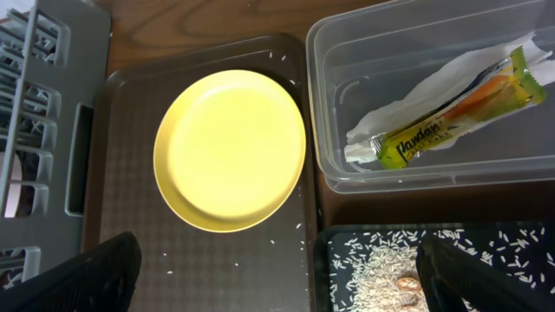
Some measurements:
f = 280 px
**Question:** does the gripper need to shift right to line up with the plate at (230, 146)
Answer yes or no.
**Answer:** No.

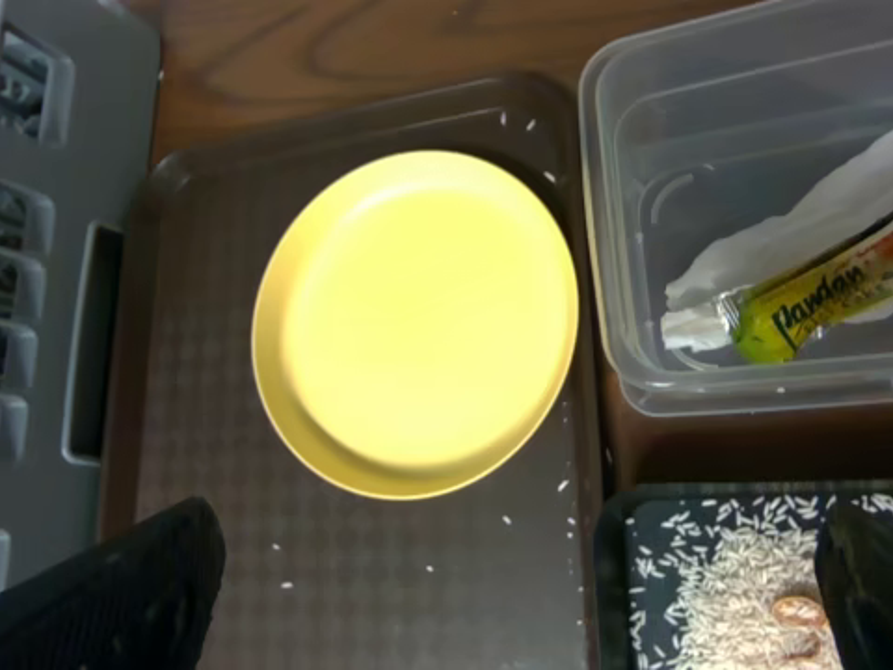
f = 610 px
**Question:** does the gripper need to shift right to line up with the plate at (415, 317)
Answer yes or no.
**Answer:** No.

